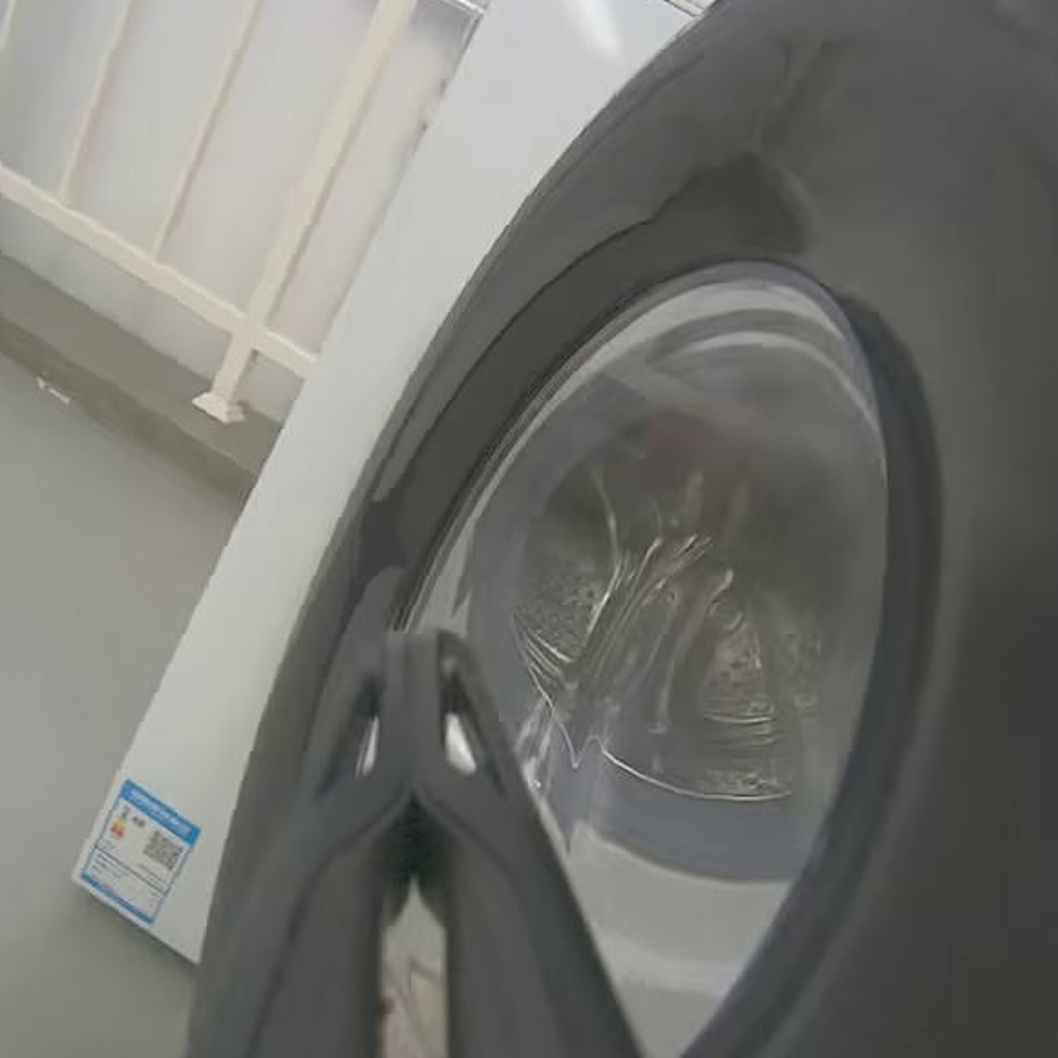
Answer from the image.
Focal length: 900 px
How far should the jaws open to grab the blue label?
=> 2.5 in.
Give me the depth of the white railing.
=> 50.9 in.
